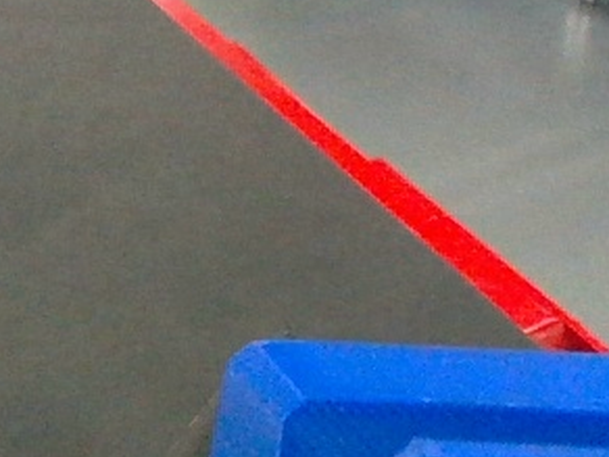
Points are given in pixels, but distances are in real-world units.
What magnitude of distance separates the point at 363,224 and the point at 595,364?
544mm

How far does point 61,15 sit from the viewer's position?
3.105 ft

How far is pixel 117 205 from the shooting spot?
63.9 cm

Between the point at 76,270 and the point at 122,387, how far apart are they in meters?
0.117

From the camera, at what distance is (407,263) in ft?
1.869

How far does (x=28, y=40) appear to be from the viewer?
0.893m

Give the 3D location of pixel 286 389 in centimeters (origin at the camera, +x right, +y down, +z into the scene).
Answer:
(-0.1, 1.2, 6.6)

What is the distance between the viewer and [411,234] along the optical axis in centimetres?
59.7

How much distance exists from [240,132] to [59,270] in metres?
0.216

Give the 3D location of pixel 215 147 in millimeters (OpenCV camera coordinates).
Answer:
(-71, -68, 708)

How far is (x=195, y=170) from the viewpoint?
2.229 ft

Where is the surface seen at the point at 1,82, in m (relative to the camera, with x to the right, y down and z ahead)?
(-0.277, -0.136, 0.813)

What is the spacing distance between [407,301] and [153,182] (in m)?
0.235

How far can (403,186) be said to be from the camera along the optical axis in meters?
0.656

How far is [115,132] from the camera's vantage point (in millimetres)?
730

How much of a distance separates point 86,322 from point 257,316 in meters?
0.102

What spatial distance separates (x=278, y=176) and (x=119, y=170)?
4.86 inches

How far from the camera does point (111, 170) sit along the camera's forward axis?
68.1cm
